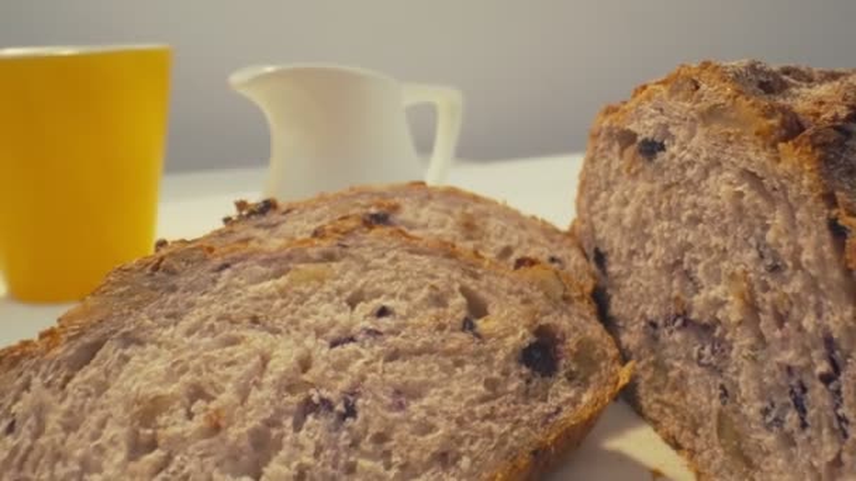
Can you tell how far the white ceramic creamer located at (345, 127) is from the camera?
about 642 millimeters
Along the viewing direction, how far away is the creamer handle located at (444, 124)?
about 716 millimeters
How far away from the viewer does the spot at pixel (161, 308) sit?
about 469 millimeters
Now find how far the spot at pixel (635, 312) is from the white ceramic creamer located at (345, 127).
about 188 millimeters
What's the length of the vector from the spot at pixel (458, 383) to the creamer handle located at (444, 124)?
about 276 millimeters
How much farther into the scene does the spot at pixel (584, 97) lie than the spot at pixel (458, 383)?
about 500 millimeters
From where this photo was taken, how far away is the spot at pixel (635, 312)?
about 507 millimeters
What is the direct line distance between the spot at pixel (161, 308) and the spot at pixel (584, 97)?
about 537 millimeters
